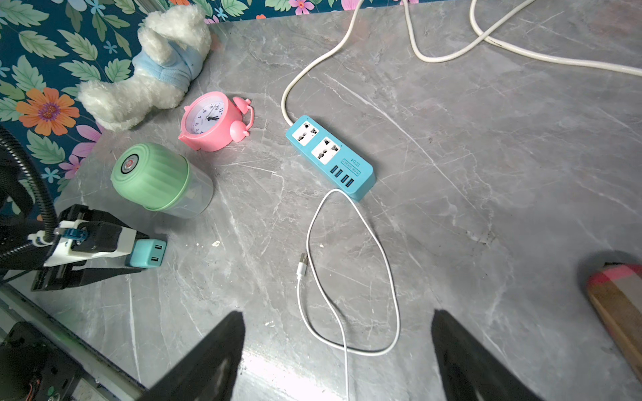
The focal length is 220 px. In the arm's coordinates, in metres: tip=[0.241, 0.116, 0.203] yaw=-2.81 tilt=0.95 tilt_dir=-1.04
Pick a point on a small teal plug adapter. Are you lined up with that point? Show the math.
Small teal plug adapter: pixel (147, 253)
Spot straight below the gripper: (377, 317)
Gap right in the picture ≈ -0.352 m
Gap up in the picture ≈ 0.082 m
Picture right, in the arm's axes = (cos(yaw), sin(yaw)) = (cos(-2.81), sin(-2.81)) = (-0.946, -0.326)
Picture up, in the arm's axes = (-sin(yaw), cos(yaw)) = (0.326, -0.946)
Move = gap right × picture right + gap up × picture up = -0.352 × (-0.946, -0.326) + 0.082 × (0.326, -0.946) = (0.360, 0.037) m
New position = tip + move = (0.241, 0.116) + (0.360, 0.037) = (0.601, 0.153) m
Distance to move = √(0.360² + 0.037²) = 0.362 m
Lined up (within 0.02 m)? 0.362 ≥ 0.02, so no
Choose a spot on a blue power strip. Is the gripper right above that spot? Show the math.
Blue power strip: pixel (329, 157)
Spot straight below the gripper: (377, 317)
Gap right in the picture ≈ -0.048 m
Gap up in the picture ≈ 0.194 m
Picture right, in the arm's axes = (cos(yaw), sin(yaw)) = (cos(-2.81), sin(-2.81)) = (-0.946, -0.326)
Picture up, in the arm's axes = (-sin(yaw), cos(yaw)) = (0.326, -0.946)
Move = gap right × picture right + gap up × picture up = -0.048 × (-0.946, -0.326) + 0.194 × (0.326, -0.946) = (0.109, -0.168) m
New position = tip + move = (0.241, 0.116) + (0.109, -0.168) = (0.350, -0.052) m
Distance to move = √(0.109² + (-0.168)²) = 0.200 m
Lined up (within 0.02 m)? 0.200 ≥ 0.02, so no
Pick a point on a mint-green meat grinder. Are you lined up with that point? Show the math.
Mint-green meat grinder: pixel (152, 175)
Spot straight below the gripper: (377, 317)
Gap right in the picture ≈ -0.280 m
Gap up in the picture ≈ 0.160 m
Picture right, in the arm's axes = (cos(yaw), sin(yaw)) = (cos(-2.81), sin(-2.81)) = (-0.946, -0.326)
Picture up, in the arm's axes = (-sin(yaw), cos(yaw)) = (0.326, -0.946)
Move = gap right × picture right + gap up × picture up = -0.280 × (-0.946, -0.326) + 0.160 × (0.326, -0.946) = (0.317, -0.060) m
New position = tip + move = (0.241, 0.116) + (0.317, -0.060) = (0.558, 0.056) m
Distance to move = √(0.317² + (-0.060)²) = 0.323 m
Lined up (within 0.02 m)? 0.323 ≥ 0.02, so no
